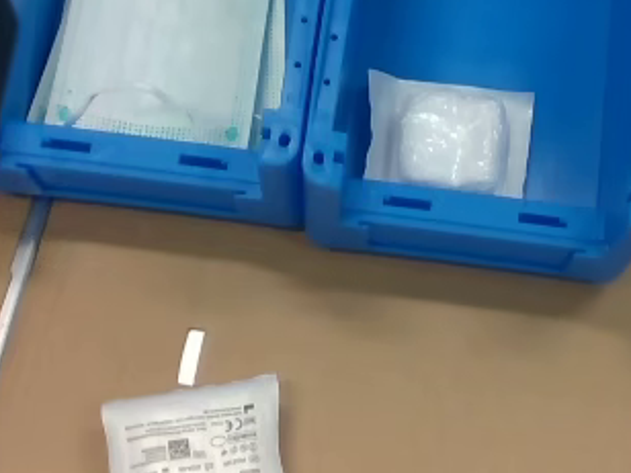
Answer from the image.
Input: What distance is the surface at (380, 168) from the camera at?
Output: 60.9 cm
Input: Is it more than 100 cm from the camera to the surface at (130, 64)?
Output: no
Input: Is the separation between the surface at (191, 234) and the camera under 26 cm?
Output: no
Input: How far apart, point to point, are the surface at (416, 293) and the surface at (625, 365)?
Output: 10.2 cm
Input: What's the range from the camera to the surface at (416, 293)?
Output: 59.6 cm
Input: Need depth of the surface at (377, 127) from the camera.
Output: 61.4 cm
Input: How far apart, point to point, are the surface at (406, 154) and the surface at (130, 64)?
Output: 14.1 cm
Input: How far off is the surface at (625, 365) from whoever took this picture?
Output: 58.0 cm
